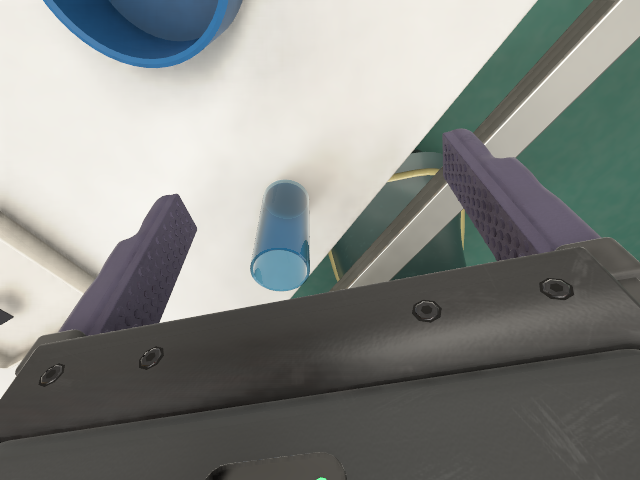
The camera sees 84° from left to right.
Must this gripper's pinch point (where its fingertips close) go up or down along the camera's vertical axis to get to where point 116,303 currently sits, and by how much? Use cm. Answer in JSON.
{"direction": "down", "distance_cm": 4.2}

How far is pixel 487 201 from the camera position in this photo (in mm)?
106

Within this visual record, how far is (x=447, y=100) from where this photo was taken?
0.682ft

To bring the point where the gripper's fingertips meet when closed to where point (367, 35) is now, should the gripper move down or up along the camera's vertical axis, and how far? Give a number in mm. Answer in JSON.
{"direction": "up", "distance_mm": 84}

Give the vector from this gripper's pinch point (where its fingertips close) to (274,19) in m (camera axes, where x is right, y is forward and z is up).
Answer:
(-0.019, 0.030, 0.089)

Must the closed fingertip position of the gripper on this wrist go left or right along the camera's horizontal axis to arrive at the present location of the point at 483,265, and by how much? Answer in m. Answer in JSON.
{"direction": "right", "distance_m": 0.034}

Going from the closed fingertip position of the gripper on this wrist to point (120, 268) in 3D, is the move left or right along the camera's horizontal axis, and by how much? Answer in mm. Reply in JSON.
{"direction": "left", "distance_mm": 60}

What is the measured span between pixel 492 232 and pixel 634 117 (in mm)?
1286

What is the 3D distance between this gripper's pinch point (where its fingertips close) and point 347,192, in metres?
0.10

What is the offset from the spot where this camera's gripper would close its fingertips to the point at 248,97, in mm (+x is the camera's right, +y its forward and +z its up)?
(-37, 53, 58)

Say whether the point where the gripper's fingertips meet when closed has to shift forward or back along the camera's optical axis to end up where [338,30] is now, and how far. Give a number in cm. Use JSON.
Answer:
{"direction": "forward", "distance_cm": 3.3}

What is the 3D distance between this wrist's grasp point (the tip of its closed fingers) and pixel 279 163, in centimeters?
8.6

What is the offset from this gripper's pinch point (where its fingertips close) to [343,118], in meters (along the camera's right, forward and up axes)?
(0.018, 0.062, 0.049)

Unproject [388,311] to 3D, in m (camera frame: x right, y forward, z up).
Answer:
(0.012, 0.061, -0.012)

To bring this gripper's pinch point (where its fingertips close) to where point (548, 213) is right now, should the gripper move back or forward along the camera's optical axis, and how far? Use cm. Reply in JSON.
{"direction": "back", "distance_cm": 6.2}

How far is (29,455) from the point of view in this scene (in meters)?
0.06

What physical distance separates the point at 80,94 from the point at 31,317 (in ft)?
0.71

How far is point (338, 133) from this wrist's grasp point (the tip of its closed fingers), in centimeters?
8.1

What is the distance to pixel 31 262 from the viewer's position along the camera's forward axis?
26.8 cm

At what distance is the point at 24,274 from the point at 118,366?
286mm
